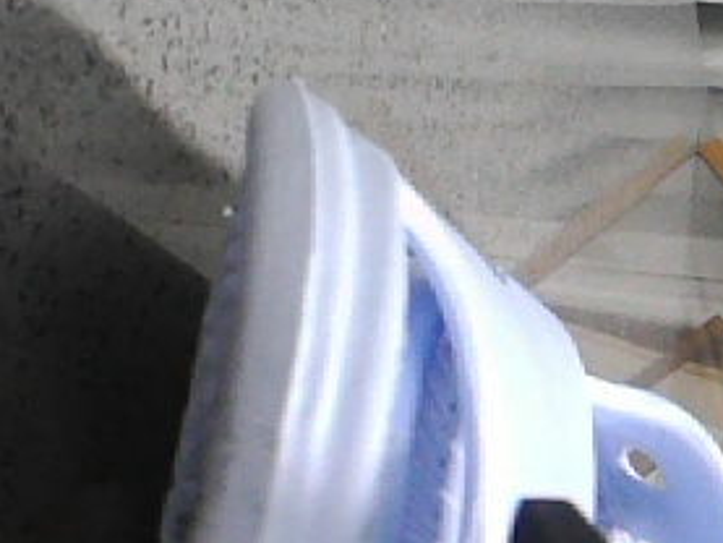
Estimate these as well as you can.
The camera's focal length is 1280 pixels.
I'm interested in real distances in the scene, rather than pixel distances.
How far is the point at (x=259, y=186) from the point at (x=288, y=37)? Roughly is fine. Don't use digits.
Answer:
six inches
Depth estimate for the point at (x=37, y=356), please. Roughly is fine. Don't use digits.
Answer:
eight inches
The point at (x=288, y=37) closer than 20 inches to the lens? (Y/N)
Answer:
Y
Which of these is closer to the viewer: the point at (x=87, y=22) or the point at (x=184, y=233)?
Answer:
the point at (x=87, y=22)
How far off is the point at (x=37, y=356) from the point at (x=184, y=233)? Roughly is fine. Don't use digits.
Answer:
two inches
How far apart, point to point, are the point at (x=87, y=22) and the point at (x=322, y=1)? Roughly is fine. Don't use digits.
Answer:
four inches
